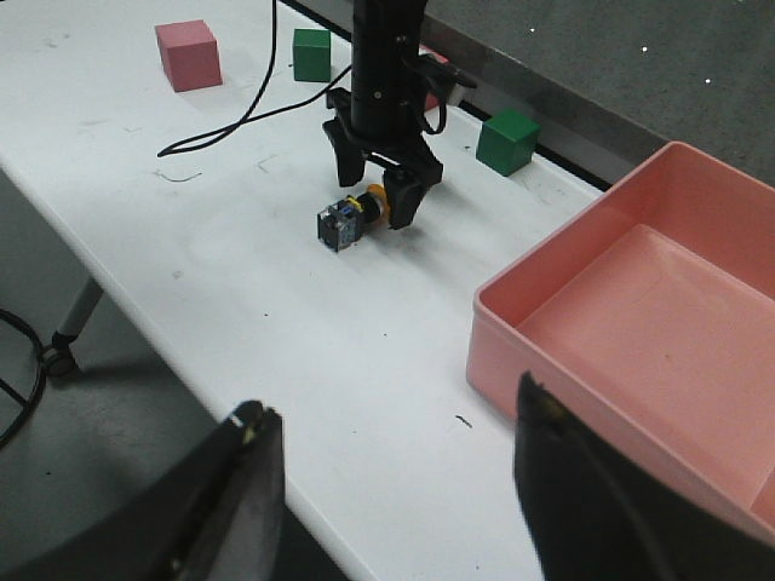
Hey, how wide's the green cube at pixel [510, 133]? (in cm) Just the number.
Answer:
6.3
